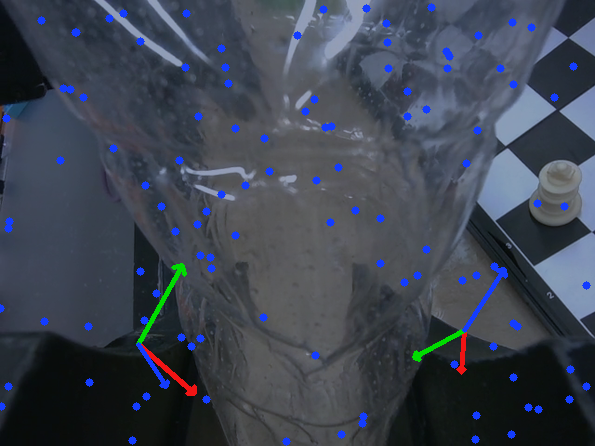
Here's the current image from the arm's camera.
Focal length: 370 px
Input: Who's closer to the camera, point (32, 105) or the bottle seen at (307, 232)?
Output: The bottle seen at (307, 232).
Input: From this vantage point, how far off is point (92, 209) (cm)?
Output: 51.6 centimeters.
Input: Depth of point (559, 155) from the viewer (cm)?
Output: 22.1 centimeters.
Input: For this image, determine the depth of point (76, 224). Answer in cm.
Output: 53.0 centimeters.
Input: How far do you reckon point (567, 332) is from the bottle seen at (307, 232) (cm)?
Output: 21.6 centimeters.
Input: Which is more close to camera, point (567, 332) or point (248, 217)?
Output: Point (248, 217).
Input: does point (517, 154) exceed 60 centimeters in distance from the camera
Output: No.
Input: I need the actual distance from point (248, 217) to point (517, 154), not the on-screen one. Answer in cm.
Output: 23.8 centimeters.
